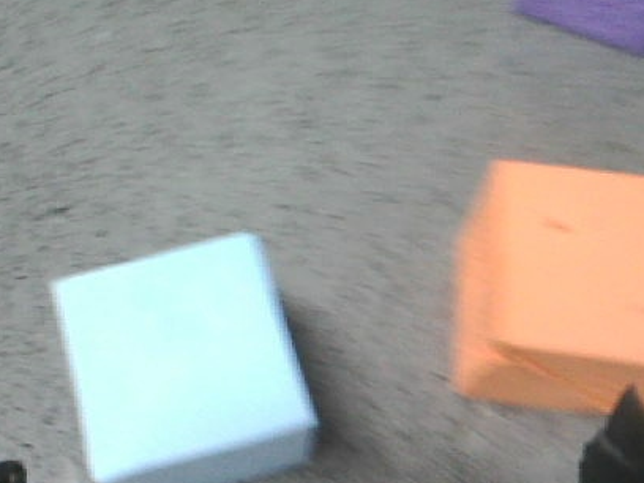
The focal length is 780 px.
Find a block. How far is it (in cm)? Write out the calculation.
Pixel: (193, 400)
Edges: (77, 400), (291, 344)
Apparent size = sqrt((291 - 77)^2 + (400 - 344)^2) = 221 px
True size: about 5.9 cm
Depth = focal length * true size / apparent size = 780 * 5.9 / 221 = 20.8 cm
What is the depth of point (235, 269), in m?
0.221
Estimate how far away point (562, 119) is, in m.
0.317
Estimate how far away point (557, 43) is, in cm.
33.2
